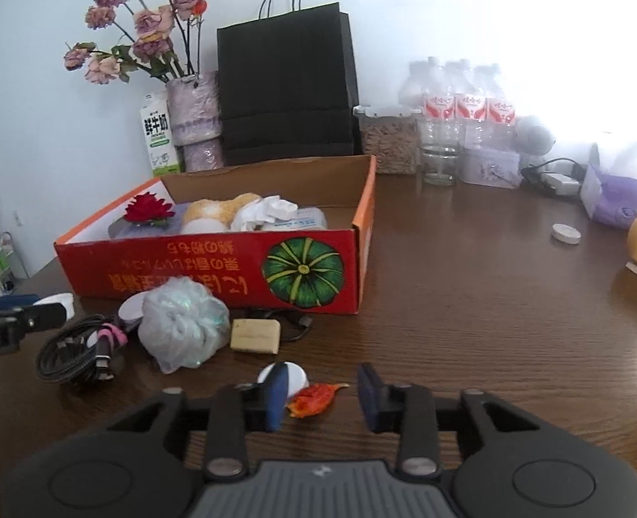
[request] What's the distance to the surface at (216, 189) from the camera position?
[reply] 470 millimeters
[request] Distance of the surface at (588, 198) relative to the surface at (154, 319)?
[reply] 593 millimeters
[request] How far back from the lens is the surface at (543, 368)?
[reply] 176 millimeters
[request] Which is at less depth: the surface at (588, 198) or the surface at (385, 62)?
[reply] the surface at (588, 198)
[request] In this picture, how far from the camera is the surface at (221, 46)?
[reply] 534 millimeters
